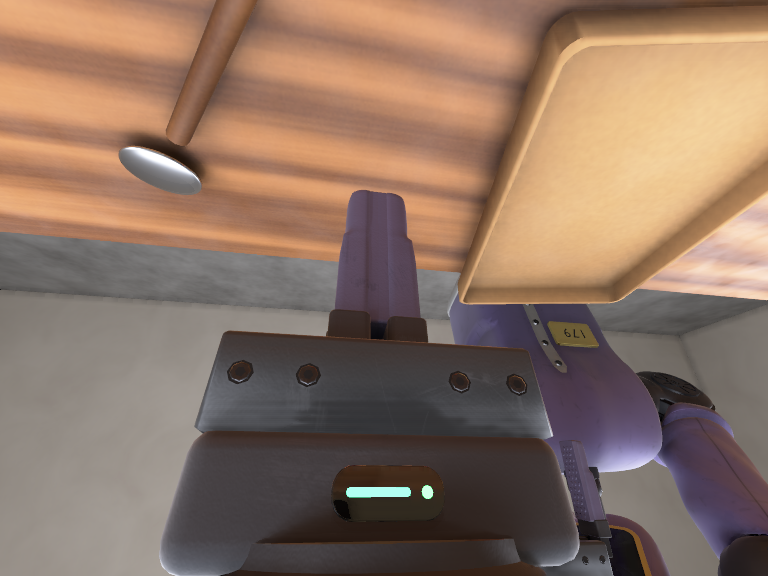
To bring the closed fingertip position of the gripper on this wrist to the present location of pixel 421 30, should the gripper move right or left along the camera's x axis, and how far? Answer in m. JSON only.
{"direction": "right", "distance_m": 0.020}

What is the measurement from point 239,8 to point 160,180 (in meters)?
0.117

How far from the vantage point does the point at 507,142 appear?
7.43 inches

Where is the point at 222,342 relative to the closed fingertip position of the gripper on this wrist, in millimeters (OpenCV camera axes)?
(-29, 42, -60)

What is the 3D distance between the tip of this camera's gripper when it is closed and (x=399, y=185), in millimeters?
107

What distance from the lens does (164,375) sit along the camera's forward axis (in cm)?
203.0

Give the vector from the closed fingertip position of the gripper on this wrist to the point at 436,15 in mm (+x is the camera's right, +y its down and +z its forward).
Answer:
(26, -85, 13)

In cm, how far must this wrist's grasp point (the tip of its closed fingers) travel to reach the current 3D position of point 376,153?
9.1

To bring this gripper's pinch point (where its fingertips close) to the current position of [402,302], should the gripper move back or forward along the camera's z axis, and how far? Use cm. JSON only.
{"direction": "back", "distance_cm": 3.5}

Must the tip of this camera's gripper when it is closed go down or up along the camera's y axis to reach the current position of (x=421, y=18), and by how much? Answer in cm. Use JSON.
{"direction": "up", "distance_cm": 8.5}

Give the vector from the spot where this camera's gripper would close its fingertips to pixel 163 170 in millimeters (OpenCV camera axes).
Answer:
(-127, -39, 68)

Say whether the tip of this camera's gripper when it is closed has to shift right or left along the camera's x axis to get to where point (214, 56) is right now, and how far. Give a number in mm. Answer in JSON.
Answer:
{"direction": "left", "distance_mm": 70}

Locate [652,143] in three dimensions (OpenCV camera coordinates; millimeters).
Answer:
(155, -84, 190)

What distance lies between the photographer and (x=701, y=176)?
21.2cm

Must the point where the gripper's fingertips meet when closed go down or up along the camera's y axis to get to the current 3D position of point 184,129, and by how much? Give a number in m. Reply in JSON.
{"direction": "up", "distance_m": 0.054}

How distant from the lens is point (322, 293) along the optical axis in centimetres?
214.0

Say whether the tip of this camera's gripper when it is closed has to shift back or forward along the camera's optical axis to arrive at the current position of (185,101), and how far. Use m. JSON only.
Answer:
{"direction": "forward", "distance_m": 0.035}

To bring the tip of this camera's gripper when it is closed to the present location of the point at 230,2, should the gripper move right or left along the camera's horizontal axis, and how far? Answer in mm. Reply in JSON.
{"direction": "left", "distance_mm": 56}
